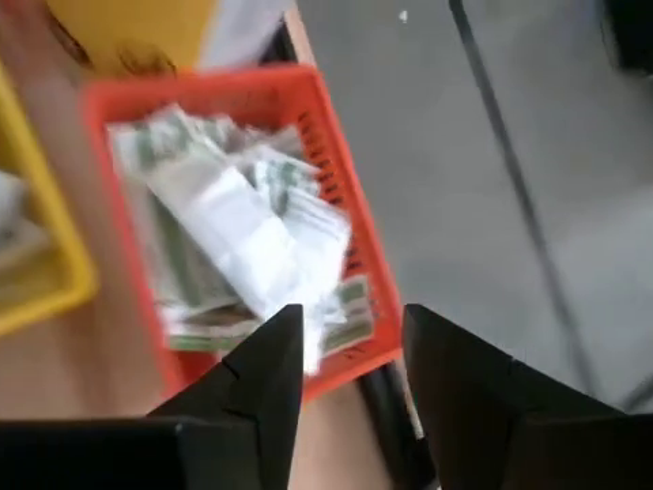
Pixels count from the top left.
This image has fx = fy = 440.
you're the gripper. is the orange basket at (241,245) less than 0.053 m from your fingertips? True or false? false
